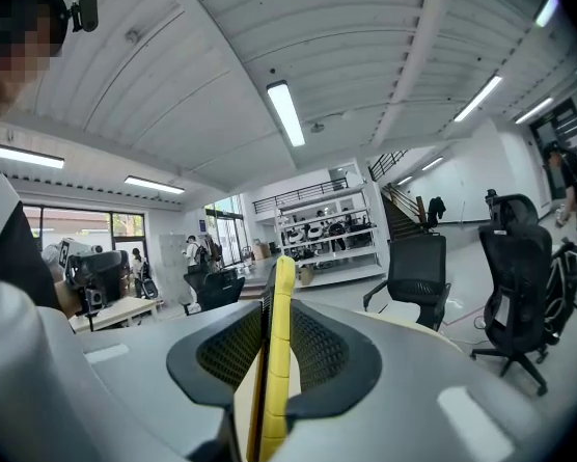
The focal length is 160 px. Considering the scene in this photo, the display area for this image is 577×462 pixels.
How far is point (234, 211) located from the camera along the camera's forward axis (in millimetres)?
4966

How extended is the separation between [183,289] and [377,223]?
4.944 m

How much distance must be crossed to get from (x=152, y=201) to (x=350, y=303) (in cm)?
506.6

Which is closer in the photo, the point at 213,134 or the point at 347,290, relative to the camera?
the point at 213,134

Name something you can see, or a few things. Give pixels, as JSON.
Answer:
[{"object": "knife", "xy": [277, 357]}]

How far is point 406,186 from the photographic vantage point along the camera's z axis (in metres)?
4.893

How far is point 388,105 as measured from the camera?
172.8 centimetres

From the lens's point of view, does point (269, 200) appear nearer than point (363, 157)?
No

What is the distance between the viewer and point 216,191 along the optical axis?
398.0 centimetres

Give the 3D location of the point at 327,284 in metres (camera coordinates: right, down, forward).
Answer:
(0.817, 1.125, 3.157)

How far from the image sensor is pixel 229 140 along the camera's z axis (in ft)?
7.037

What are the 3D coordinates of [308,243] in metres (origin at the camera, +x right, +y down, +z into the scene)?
(0.400, 0.246, 3.069)

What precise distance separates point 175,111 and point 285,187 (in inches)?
160.87

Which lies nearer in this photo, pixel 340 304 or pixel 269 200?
pixel 340 304

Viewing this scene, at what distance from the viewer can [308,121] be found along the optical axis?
6.149 feet

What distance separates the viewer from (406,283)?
108.6cm

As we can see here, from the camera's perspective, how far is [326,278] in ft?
10.340

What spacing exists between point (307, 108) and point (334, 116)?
39.6 centimetres
